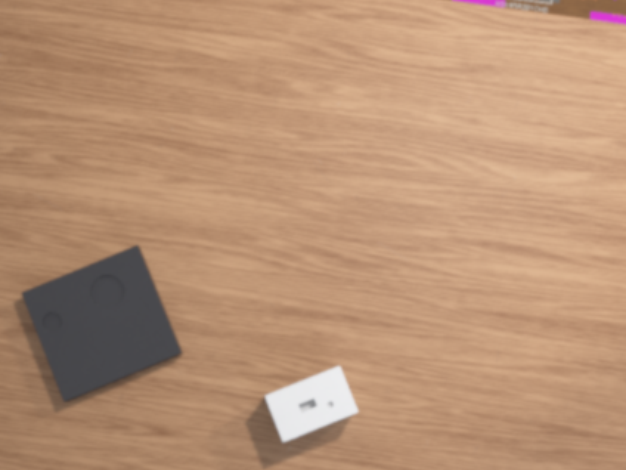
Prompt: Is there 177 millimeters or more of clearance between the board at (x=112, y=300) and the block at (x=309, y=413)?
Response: No

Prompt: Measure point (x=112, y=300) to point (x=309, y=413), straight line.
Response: About 199 millimeters

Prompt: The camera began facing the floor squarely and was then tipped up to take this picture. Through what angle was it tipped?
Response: About 11°

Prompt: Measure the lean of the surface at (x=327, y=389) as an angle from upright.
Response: About 90°

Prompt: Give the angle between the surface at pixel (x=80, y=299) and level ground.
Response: About 0°

